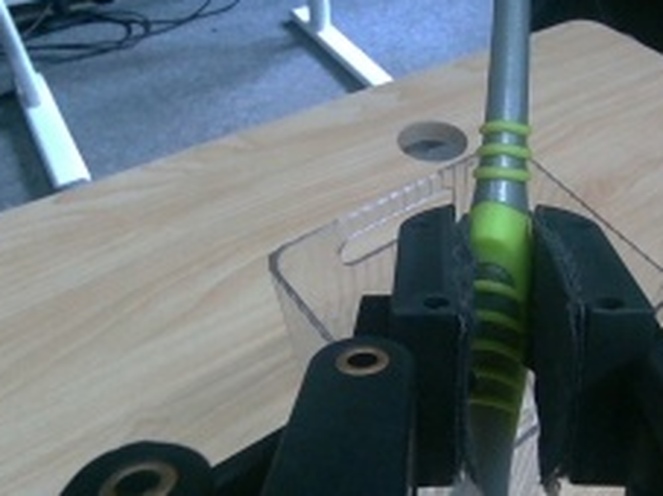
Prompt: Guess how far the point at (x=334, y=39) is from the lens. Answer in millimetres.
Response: Approx. 1723 millimetres

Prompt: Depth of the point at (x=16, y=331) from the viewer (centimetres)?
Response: Approx. 35.0 centimetres

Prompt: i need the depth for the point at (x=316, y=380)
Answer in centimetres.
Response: Approx. 7.2 centimetres

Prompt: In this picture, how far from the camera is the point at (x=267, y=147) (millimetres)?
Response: Approx. 455 millimetres

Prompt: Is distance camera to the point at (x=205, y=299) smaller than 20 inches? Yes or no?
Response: Yes

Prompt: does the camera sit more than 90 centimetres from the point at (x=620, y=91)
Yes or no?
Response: No

